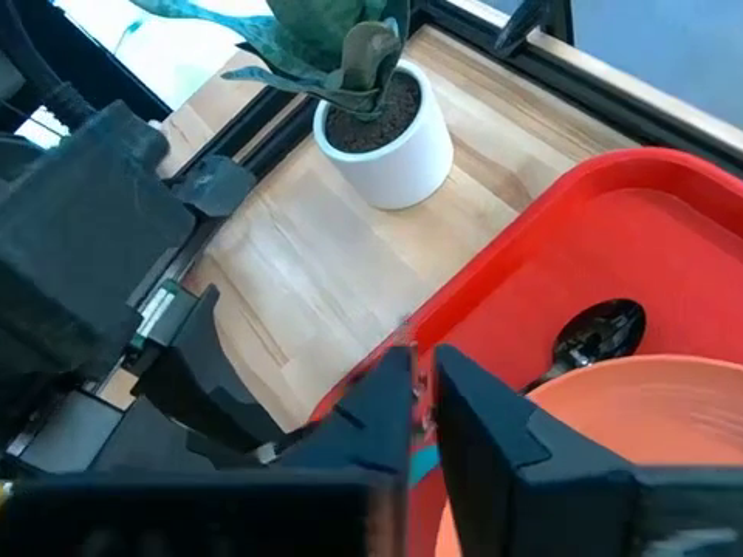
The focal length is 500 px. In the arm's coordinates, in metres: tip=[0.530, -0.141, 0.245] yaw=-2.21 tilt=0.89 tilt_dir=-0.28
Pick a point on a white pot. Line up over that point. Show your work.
White pot: at (384, 153)
Going straight down, the gripper lands at: (550, 468)
Gap right in the picture ≈ -0.078 m
Gap up in the picture ≈ 0.209 m
Picture right, in the arm's axes = (cos(yaw), sin(yaw)) = (cos(-2.21), sin(-2.21)) = (-0.597, -0.803)
Picture up, in the arm's axes = (-sin(yaw), cos(yaw)) = (0.803, -0.597)
Move = gap right × picture right + gap up × picture up = -0.078 × (-0.597, -0.803) + 0.209 × (0.803, -0.597) = (0.214, -0.062) m
New position = tip + move = (0.530, -0.141) + (0.214, -0.062) = (0.744, -0.203) m
Length of the move = √(0.214² + (-0.062)²) = 0.223 m
Lined up before the move (within 0.02 m)? 0.223 ≥ 0.02, so no
